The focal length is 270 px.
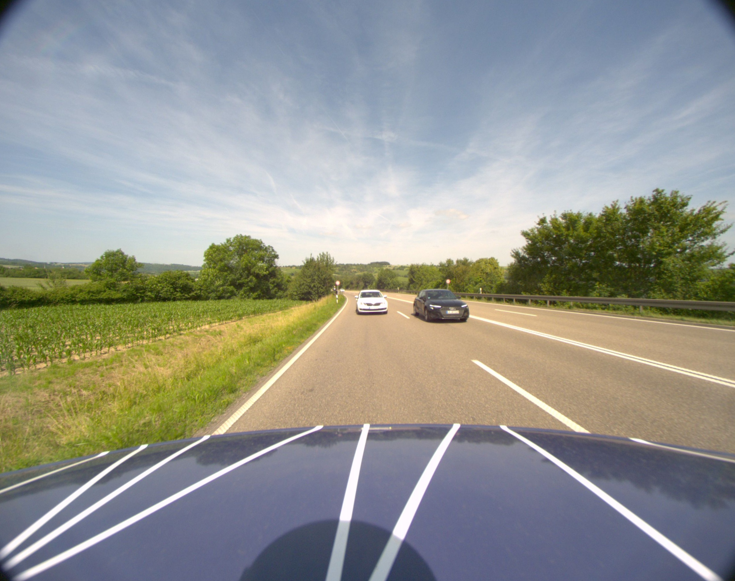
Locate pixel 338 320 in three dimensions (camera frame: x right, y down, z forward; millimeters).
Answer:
(-1590, 1588, 14270)

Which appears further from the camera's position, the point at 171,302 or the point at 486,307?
the point at 171,302

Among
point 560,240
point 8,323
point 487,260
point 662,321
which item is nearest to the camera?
point 662,321

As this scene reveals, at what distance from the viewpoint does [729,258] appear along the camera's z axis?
13.6 meters

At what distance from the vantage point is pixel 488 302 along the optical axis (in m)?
26.3

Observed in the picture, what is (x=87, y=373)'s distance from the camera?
791 cm

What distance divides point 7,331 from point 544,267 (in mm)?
33678

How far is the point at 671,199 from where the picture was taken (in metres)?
14.6

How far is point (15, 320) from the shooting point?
15.2 metres

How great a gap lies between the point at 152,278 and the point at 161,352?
2749 centimetres

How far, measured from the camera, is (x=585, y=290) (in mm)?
18727

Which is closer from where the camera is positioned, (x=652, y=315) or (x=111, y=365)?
(x=111, y=365)

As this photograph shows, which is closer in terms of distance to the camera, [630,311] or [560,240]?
[630,311]

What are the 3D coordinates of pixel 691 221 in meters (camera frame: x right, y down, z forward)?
(16.31, -3.48, 13.46)

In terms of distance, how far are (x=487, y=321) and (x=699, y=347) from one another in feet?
20.8

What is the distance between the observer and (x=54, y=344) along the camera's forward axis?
9.55m

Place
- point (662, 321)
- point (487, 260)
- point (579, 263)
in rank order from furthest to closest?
1. point (487, 260)
2. point (579, 263)
3. point (662, 321)

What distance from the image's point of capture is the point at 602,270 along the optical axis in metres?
18.3

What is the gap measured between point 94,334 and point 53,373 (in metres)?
4.94

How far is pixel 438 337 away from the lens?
863 cm

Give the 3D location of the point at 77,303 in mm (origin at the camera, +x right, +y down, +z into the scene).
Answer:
(-28020, 1217, 25689)

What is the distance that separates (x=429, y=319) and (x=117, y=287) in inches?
1330

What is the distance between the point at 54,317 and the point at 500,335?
25.9m
